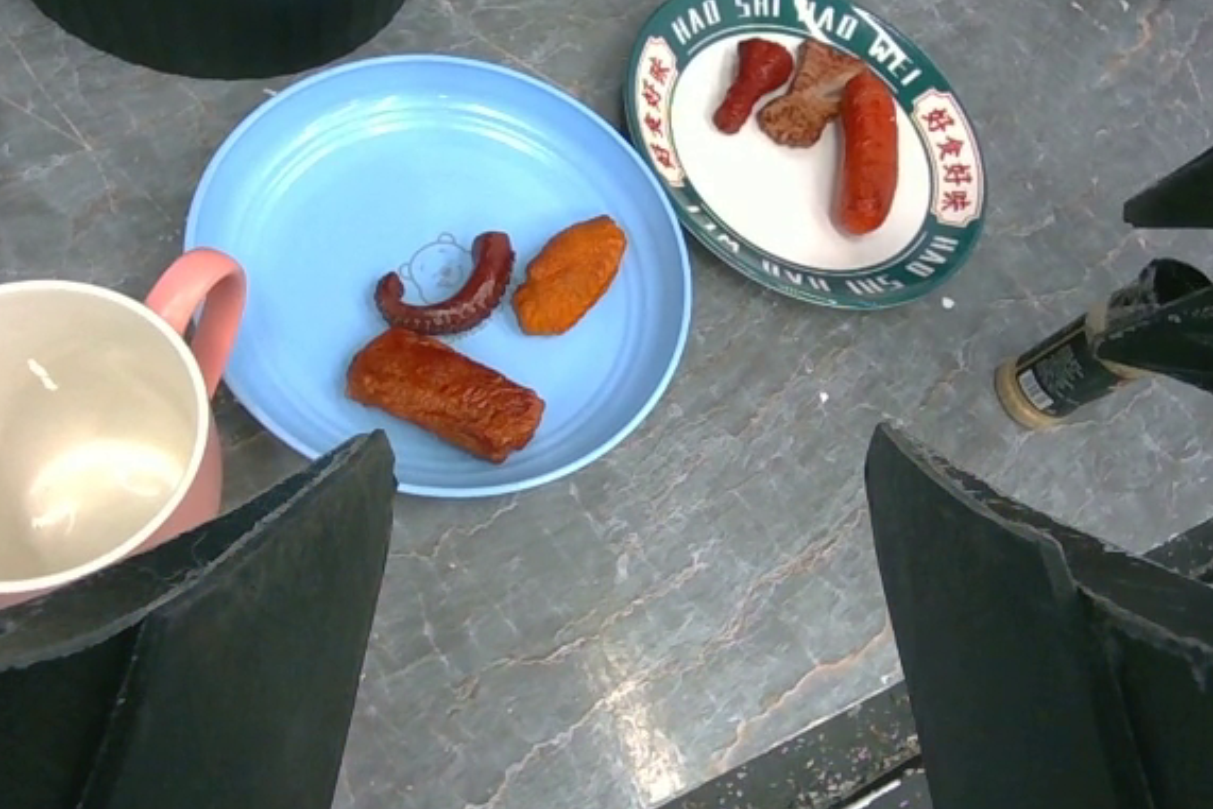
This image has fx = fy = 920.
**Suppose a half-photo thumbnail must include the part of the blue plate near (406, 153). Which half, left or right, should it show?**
left

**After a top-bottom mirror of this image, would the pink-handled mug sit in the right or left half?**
left

